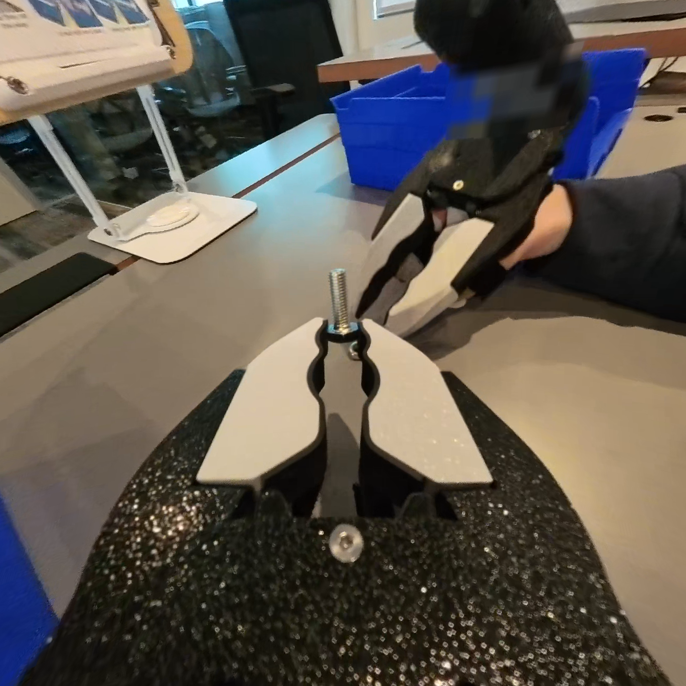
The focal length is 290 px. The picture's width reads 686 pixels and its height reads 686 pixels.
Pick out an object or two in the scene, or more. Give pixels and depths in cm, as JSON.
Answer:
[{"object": "bolt", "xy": [337, 297], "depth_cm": 11.9}]

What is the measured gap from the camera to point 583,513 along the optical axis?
13.8 centimetres

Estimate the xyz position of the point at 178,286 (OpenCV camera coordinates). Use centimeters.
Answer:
(-18.0, -6.2, 31.4)

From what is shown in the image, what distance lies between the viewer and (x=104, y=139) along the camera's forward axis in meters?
2.231

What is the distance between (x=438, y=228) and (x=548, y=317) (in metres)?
0.109

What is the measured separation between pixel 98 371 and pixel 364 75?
0.815 meters

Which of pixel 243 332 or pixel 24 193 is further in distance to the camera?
pixel 24 193

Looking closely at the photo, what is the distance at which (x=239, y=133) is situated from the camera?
9.720 ft

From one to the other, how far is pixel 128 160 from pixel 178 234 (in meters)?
2.967

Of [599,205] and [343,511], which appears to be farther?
[599,205]

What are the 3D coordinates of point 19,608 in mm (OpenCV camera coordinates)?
(-152, 125, 135)

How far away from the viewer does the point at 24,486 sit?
0.184 m

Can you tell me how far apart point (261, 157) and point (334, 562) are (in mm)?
703

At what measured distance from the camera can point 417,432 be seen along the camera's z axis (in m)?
0.074

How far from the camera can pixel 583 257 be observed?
207mm

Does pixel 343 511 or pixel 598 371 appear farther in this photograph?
pixel 598 371

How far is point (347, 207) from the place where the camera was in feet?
1.276

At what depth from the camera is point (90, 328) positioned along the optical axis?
0.929 feet
